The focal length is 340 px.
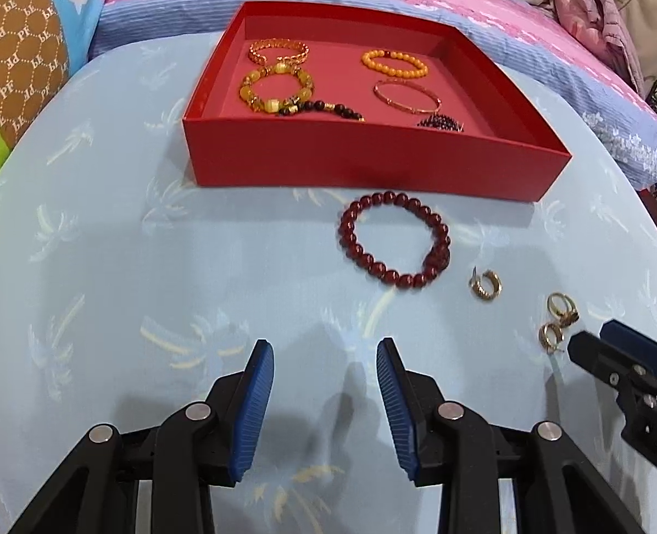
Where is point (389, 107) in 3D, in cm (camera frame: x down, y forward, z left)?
(-13.3, 25.7, -5.1)

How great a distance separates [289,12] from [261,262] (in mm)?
291

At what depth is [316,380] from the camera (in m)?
0.14

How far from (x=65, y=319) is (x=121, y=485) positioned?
0.12 metres

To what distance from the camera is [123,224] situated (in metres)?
0.17

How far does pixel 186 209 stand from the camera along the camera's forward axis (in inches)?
7.06

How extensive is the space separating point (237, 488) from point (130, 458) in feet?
0.22

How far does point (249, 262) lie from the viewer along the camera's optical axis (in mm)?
168

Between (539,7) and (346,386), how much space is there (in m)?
1.44

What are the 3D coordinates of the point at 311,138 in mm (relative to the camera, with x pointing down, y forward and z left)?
(-65, 163, 8)

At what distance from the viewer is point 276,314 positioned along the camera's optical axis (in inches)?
6.12

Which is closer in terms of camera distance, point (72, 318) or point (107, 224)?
point (72, 318)

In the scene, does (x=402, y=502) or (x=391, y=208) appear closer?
(x=402, y=502)

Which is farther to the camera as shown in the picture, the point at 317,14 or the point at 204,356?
the point at 317,14

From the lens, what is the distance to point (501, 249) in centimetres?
19.4

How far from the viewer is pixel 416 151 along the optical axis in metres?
0.17

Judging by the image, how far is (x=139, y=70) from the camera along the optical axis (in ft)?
0.86

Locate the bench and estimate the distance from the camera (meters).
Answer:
(104, 287), 0.148 meters
